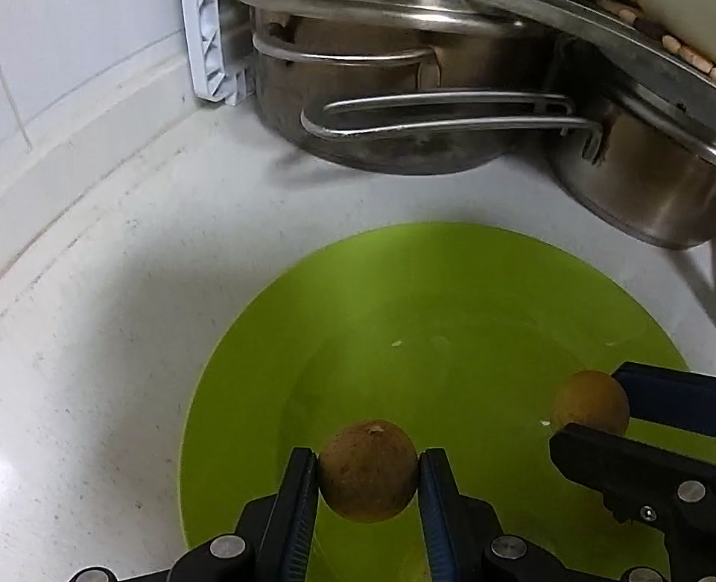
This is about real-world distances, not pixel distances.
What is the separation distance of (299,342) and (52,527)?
13.2 cm

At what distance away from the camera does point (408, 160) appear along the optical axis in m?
0.259

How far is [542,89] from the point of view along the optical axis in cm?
24.2

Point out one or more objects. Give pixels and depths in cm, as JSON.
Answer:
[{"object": "white speckled countertop", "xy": [1, 436], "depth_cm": 15.6}, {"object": "shallow lime-green plastic plate", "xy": [239, 406], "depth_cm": 15.9}]

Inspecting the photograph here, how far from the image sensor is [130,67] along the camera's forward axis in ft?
0.829

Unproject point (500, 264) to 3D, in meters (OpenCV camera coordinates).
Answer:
(0.067, -0.013, 0.209)

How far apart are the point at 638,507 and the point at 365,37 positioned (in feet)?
0.689

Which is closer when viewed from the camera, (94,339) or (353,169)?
(94,339)

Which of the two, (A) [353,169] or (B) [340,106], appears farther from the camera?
(A) [353,169]

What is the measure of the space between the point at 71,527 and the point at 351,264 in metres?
0.164

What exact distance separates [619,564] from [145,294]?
24.2 centimetres

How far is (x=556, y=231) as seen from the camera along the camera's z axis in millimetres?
251

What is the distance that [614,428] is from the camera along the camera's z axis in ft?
0.390

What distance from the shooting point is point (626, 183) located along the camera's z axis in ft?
0.765

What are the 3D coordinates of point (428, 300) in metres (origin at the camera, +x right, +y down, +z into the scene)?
(0.031, 0.004, 0.203)

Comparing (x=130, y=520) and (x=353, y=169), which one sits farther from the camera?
(x=353, y=169)

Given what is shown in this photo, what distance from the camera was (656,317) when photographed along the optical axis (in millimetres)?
217

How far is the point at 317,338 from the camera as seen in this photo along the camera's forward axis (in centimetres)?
18.4
